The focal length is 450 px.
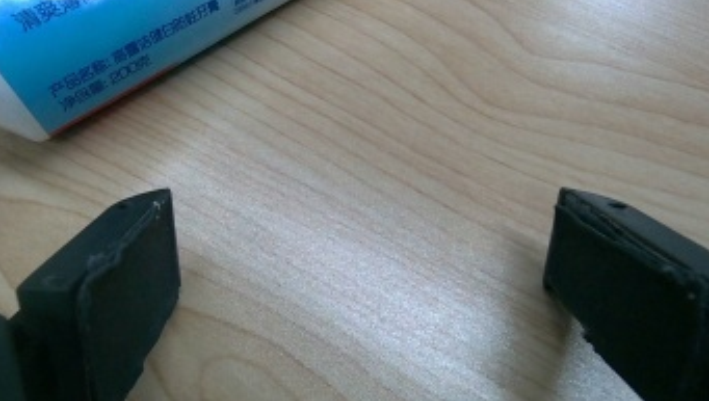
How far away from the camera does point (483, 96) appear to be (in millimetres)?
130

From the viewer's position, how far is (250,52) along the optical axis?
0.13m

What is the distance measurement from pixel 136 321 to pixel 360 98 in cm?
8.3

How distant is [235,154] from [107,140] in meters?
0.04

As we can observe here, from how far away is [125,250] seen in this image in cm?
6.7

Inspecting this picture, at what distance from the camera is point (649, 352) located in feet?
0.22

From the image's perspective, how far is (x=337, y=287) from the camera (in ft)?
0.34

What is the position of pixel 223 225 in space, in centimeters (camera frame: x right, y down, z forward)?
(-3.2, 0.6, 10.9)

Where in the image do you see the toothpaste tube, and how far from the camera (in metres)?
(140, 1), 0.102 metres

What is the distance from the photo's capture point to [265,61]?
0.13 metres

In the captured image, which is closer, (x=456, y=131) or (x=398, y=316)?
(x=398, y=316)

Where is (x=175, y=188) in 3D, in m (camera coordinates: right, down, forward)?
(-0.046, -0.003, 0.112)

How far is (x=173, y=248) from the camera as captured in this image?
8.5 cm

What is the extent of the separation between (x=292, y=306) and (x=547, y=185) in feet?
0.23

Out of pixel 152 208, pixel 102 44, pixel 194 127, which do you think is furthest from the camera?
pixel 194 127

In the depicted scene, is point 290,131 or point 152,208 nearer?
point 152,208

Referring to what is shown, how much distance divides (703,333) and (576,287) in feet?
0.08

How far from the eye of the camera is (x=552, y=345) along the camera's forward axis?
101 millimetres
